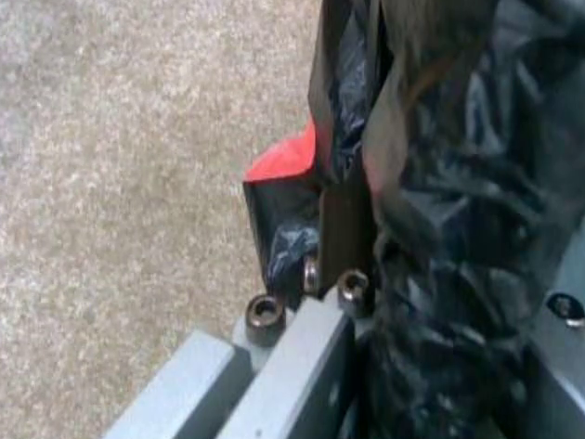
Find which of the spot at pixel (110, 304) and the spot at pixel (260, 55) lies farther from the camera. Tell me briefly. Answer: The spot at pixel (260, 55), I'd say.
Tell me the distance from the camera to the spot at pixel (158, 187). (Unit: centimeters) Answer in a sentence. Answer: The depth is 37.3 centimetres.
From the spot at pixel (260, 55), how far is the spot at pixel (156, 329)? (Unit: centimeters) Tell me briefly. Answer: 19.8 centimetres or so.
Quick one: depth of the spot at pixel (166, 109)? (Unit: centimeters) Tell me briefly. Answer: Depth: 39.3 centimetres.
